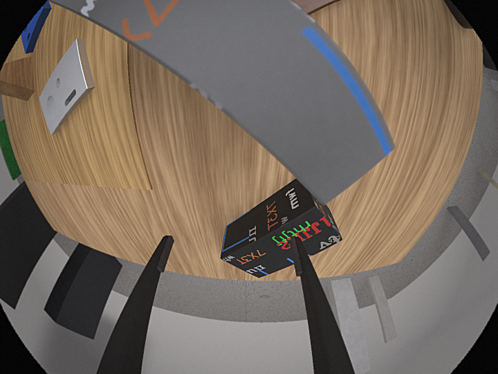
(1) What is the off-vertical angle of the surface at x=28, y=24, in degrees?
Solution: 86
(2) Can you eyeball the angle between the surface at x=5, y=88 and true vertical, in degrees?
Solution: 31
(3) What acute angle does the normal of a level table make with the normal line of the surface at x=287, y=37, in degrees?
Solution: 0
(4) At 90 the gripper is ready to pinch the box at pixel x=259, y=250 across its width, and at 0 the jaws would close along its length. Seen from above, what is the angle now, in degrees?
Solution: 43
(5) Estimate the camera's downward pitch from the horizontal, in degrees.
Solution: 55
